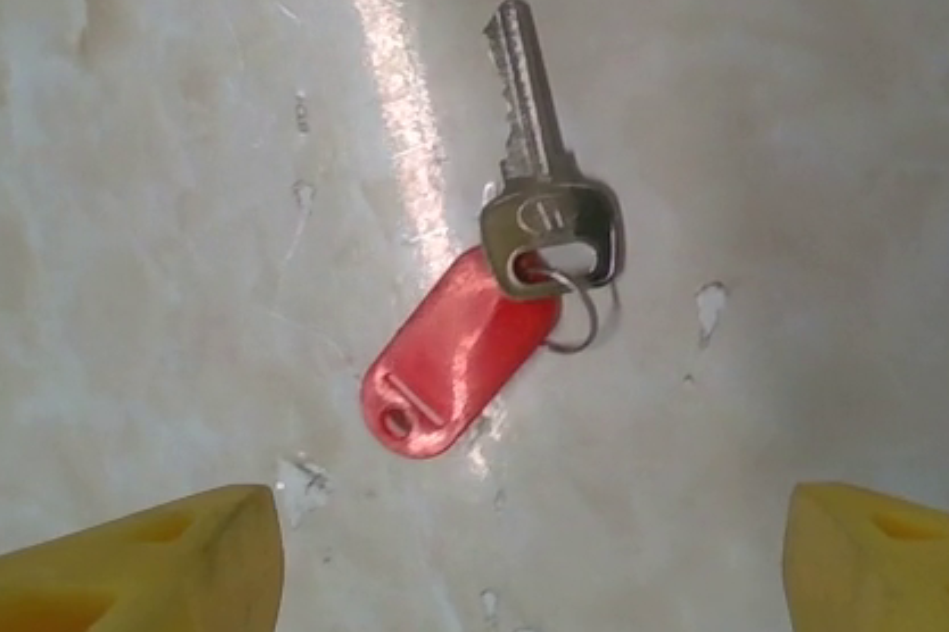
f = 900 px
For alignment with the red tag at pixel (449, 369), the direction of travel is left.
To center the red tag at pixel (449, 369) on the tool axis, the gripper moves 1.5 cm left and 3.2 cm down.
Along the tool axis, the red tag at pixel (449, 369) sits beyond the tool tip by 7.0 cm.
